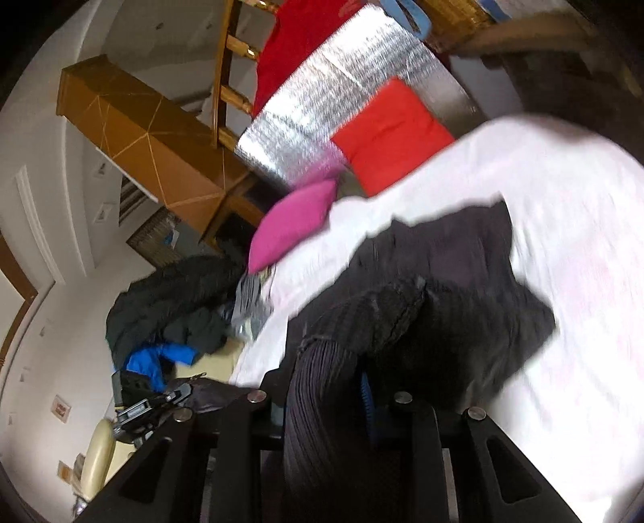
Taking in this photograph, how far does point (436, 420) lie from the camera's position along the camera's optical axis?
6.6 centimetres

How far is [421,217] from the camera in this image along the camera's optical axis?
0.492 meters

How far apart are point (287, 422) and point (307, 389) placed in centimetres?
1.4

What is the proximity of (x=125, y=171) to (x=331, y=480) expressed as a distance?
1.724 m

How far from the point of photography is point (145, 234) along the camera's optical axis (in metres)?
3.217

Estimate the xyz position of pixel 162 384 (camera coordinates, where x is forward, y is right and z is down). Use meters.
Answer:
(0.713, -0.600, 0.376)

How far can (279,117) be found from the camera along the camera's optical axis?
0.920 meters

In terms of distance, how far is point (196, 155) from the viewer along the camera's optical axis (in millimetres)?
1010

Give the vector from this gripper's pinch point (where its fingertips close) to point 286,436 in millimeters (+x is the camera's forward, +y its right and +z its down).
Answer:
(-63, -13, 11)

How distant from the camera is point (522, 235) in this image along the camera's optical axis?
0.257 meters

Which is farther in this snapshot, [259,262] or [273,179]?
[273,179]

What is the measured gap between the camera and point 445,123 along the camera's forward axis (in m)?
0.754

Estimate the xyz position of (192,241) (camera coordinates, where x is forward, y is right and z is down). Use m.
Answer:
(3.259, -1.950, -0.600)

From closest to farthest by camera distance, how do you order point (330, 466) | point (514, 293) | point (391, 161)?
point (330, 466) < point (514, 293) < point (391, 161)

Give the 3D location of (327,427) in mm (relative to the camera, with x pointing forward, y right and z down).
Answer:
(68, 1, 45)

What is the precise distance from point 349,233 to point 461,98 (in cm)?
72.4

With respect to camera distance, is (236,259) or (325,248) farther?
(236,259)

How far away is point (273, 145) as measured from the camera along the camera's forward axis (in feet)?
3.404

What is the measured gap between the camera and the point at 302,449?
2.43 inches

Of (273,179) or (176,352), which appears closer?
(176,352)

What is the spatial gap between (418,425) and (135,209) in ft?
15.348

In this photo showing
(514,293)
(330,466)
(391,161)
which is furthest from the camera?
(391,161)

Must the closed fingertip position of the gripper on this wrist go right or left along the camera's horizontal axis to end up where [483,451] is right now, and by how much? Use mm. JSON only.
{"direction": "right", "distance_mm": 45}

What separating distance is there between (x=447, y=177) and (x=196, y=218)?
3.992ft

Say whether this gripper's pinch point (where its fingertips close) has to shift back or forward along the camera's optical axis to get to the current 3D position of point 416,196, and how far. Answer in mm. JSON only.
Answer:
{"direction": "forward", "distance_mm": 441}

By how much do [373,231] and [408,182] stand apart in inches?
8.19

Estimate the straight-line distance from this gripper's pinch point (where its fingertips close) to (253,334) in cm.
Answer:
84.8
